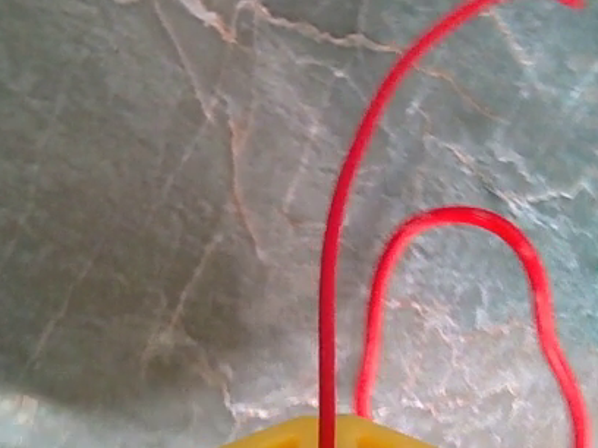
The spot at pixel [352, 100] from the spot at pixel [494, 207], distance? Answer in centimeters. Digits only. 4.7
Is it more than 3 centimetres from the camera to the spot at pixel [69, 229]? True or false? true
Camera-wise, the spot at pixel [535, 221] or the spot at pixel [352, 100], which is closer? spot at pixel [352, 100]
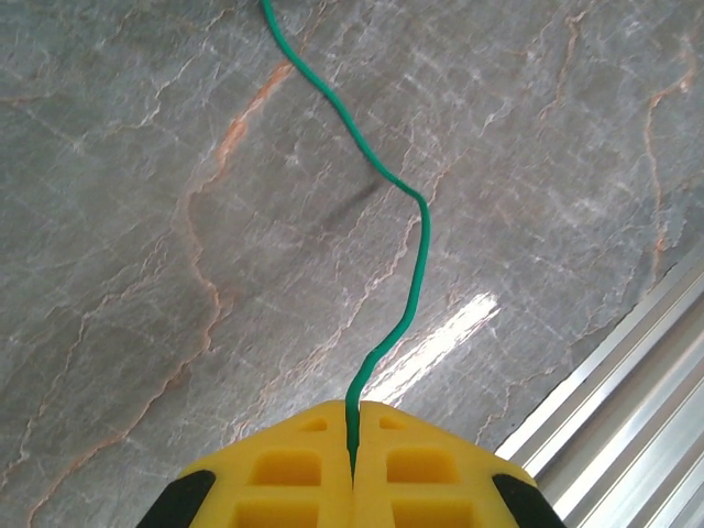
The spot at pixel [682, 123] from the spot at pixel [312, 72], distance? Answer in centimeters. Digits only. 21.4
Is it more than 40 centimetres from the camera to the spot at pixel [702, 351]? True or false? false
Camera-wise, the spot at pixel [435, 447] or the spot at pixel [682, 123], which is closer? spot at pixel [435, 447]
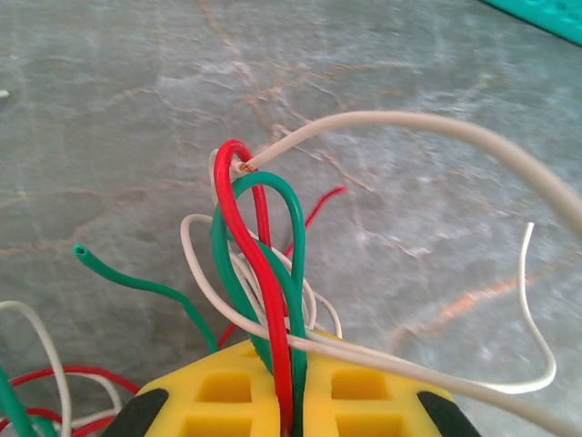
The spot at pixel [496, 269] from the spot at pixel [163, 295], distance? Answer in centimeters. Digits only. 14.4
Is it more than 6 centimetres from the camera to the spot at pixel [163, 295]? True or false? true
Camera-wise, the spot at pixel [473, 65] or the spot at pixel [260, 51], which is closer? spot at pixel [260, 51]
